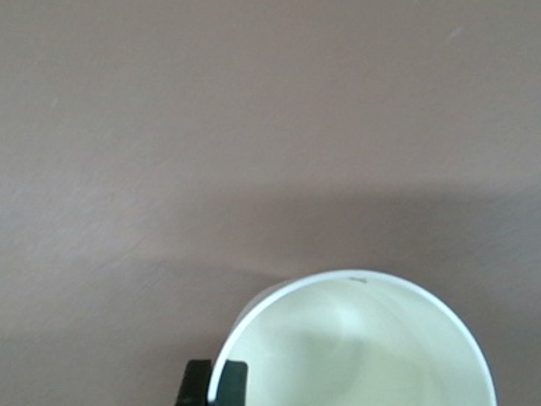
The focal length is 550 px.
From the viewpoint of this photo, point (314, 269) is 235 millimetres away.
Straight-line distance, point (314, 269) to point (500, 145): 98 millimetres.
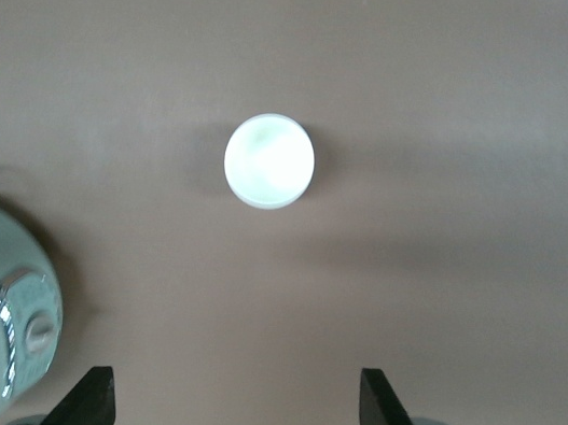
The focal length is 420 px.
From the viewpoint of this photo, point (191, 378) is 479 millimetres away.
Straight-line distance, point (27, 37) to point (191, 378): 408 millimetres.
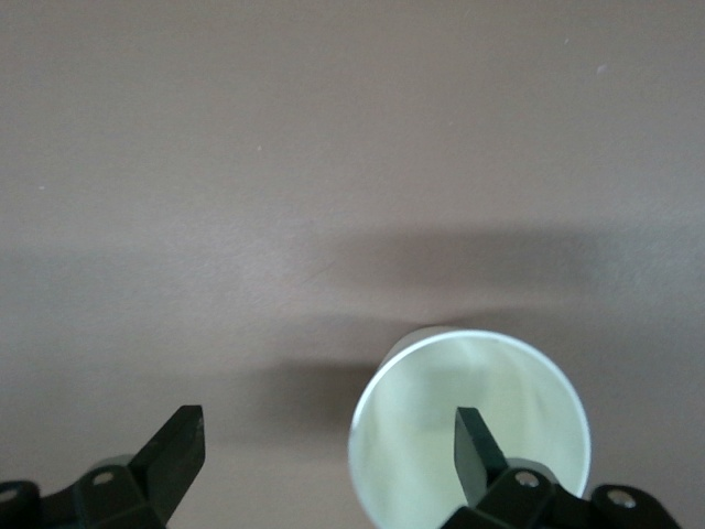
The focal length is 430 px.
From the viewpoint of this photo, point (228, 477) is 226 millimetres away.
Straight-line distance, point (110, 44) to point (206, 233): 115 millimetres.
